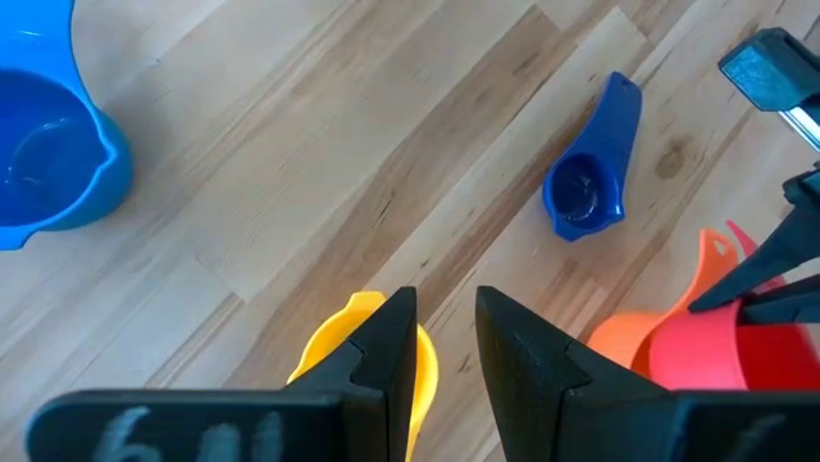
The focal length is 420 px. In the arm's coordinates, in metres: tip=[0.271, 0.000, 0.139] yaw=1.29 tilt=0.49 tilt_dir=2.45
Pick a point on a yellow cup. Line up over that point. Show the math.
Yellow cup: pixel (360, 302)
Where the gripper would land: (379, 290)
Gap right in the image ≈ -0.014 m
Gap up in the image ≈ -0.005 m
Image right, in the arm's axes = (cos(yaw), sin(yaw)) = (cos(1.29), sin(1.29)) = (0.277, 0.961)
Image up, in the arm's axes = (-sin(yaw), cos(yaw)) = (-0.961, 0.277)
Move = gap right * image right + gap up * image up = -0.014 * (0.277, 0.961) + (-0.005) * (-0.961, 0.277) = (0.001, -0.015) m
Goal = tip + move = (0.271, 0.000) + (0.001, -0.015) = (0.272, -0.015) m
Distance to move = sqrt(0.001^2 + (-0.015)^2) = 0.015 m
Lined up already (within 0.02 m)? 0.015 < 0.02, so yes
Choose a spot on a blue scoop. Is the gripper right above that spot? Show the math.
Blue scoop: pixel (64, 146)
Where the gripper would land: (379, 290)
Gap right in the image ≈ -0.174 m
Gap up in the image ≈ 0.079 m
Image right, in the arm's axes = (cos(yaw), sin(yaw)) = (cos(1.29), sin(1.29)) = (0.277, 0.961)
Image up, in the arm's axes = (-sin(yaw), cos(yaw)) = (-0.961, 0.277)
Move = gap right * image right + gap up * image up = -0.174 * (0.277, 0.961) + 0.079 * (-0.961, 0.277) = (-0.124, -0.145) m
Goal = tip + move = (0.271, 0.000) + (-0.124, -0.145) = (0.147, -0.145) m
Distance to move = sqrt((-0.124)^2 + (-0.145)^2) = 0.191 m
Lined up (within 0.02 m)? 0.191 >= 0.02, so no
